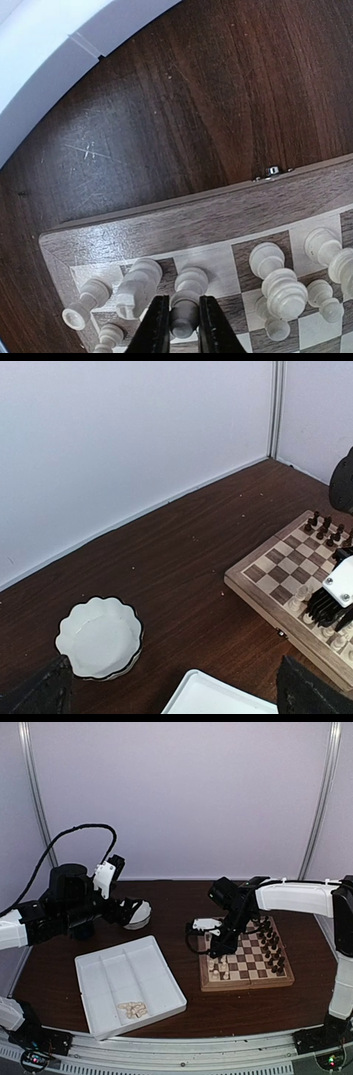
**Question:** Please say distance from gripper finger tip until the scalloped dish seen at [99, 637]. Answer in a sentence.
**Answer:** From the end effector fingertips to the scalloped dish seen at [99, 637] it is 314 mm.

